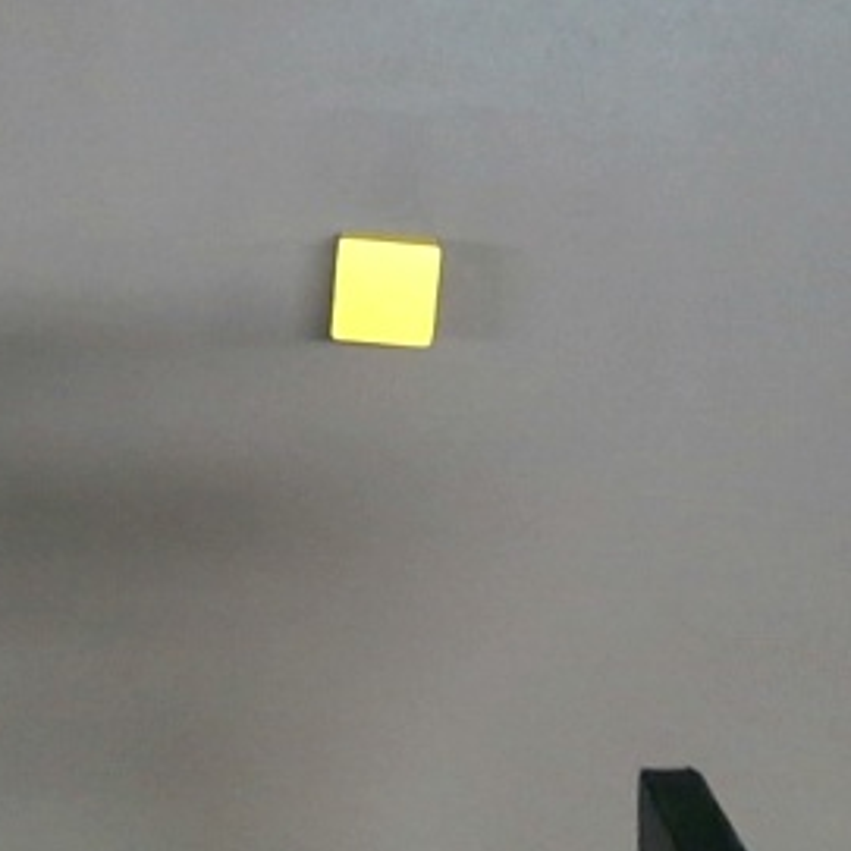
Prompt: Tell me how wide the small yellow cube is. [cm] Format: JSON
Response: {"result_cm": 4.9}

